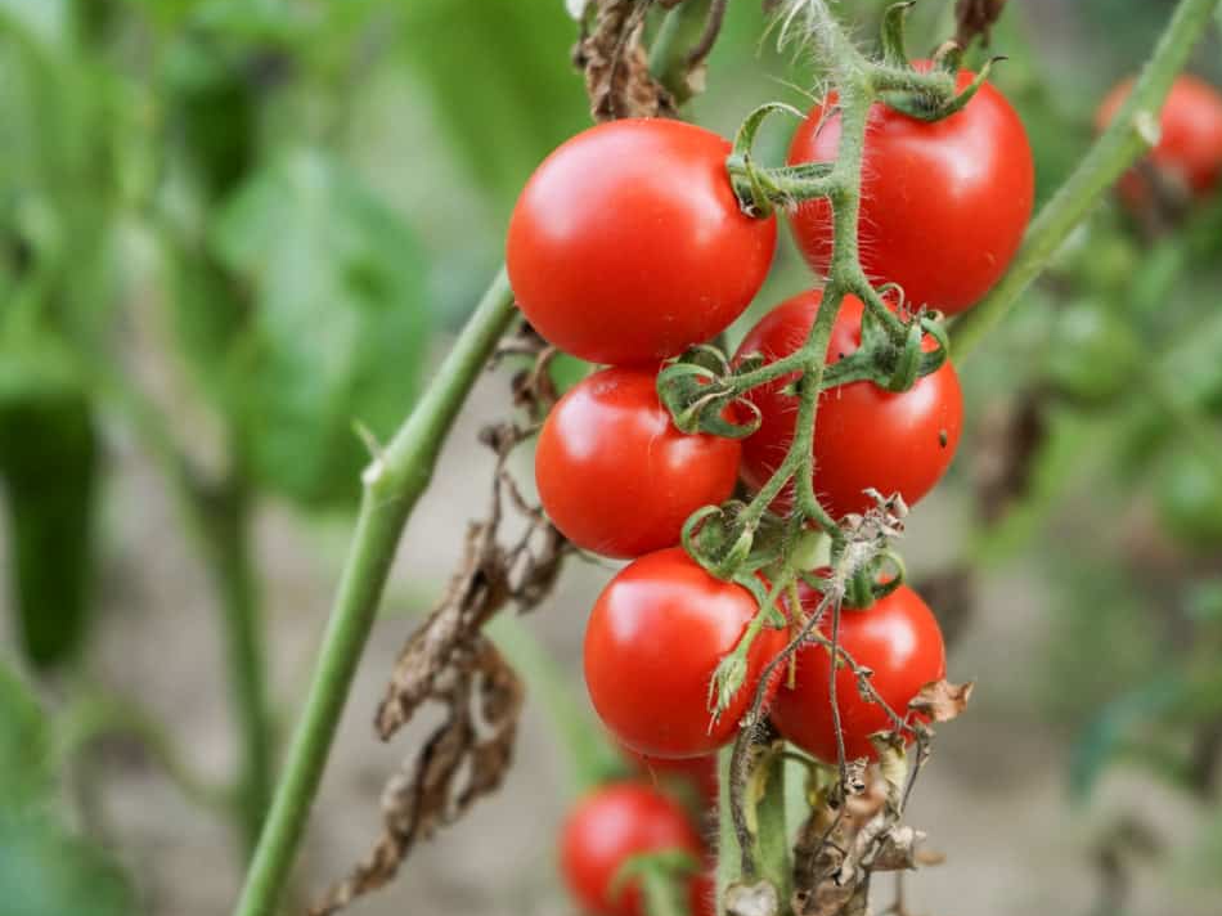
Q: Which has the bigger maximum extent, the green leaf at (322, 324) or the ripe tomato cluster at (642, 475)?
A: ripe tomato cluster
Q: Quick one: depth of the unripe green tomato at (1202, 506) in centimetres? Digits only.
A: 61.9
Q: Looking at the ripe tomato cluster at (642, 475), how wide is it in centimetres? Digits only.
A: 5.8
